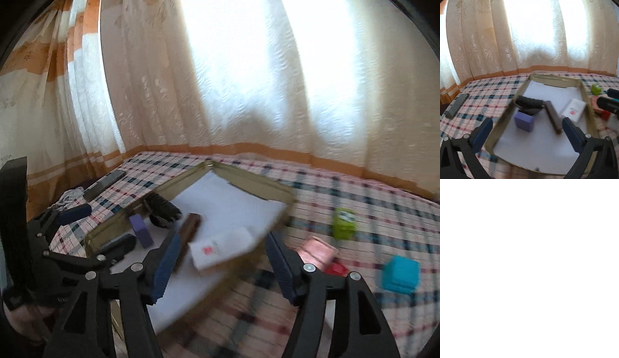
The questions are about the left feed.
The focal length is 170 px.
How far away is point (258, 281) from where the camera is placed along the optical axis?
0.180m

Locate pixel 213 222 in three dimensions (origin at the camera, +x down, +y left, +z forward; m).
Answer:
(0.051, 0.014, 0.264)

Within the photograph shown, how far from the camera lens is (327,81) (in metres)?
0.238

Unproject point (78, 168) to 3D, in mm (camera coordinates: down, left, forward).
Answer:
(-156, 1063, 909)

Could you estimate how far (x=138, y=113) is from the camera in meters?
0.528

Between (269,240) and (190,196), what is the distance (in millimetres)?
234

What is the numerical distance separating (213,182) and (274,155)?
18.7 centimetres

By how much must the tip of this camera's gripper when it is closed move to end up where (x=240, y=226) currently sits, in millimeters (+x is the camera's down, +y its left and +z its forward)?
(19, -27, 121)

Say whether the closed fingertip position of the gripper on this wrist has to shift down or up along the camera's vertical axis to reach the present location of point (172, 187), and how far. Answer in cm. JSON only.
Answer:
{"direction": "up", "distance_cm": 4.0}

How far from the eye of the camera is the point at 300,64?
0.242 meters

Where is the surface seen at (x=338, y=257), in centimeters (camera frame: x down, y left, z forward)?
(9.5, -16.2, 17.9)

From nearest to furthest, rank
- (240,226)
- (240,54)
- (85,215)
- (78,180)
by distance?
(85,215) < (240,226) < (240,54) < (78,180)

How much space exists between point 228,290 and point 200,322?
5.1 cm

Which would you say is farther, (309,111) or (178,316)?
(309,111)

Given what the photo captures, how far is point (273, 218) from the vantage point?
25.1cm

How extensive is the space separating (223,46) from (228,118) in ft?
0.643

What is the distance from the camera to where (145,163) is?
52.9cm

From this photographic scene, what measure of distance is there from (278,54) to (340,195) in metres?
0.312

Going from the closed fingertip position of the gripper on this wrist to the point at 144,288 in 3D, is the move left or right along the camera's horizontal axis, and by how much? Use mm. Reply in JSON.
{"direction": "left", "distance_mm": 38}

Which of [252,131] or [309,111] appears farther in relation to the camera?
[252,131]

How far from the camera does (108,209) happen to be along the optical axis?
0.329 meters

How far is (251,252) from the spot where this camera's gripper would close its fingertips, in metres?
0.053

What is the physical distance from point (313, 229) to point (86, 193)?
590 millimetres

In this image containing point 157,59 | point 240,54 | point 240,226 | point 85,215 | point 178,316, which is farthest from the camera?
point 157,59

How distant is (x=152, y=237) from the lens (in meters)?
0.247

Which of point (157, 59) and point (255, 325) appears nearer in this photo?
point (255, 325)

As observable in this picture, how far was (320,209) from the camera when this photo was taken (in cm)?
26.2
